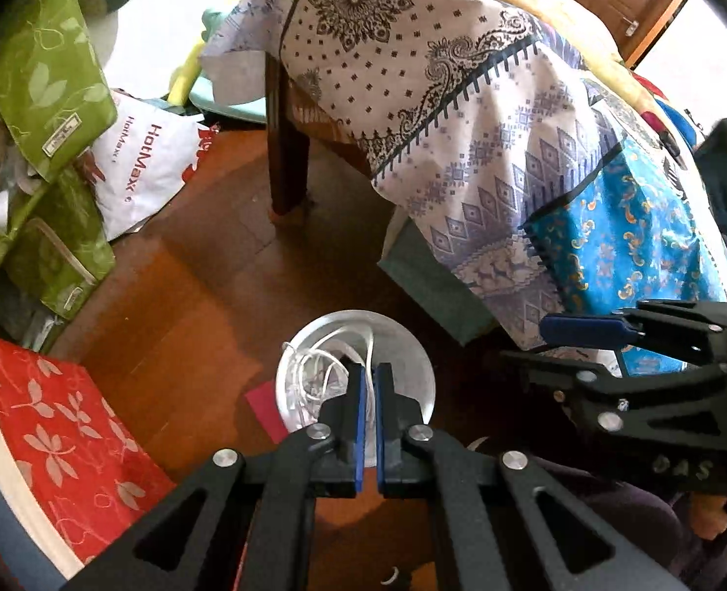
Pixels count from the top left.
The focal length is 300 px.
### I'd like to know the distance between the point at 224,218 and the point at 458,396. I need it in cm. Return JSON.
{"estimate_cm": 59.1}

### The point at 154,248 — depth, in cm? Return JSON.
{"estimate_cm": 51.5}

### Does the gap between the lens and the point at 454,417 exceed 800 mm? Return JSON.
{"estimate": false}

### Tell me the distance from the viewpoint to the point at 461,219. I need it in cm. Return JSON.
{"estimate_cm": 21.7}

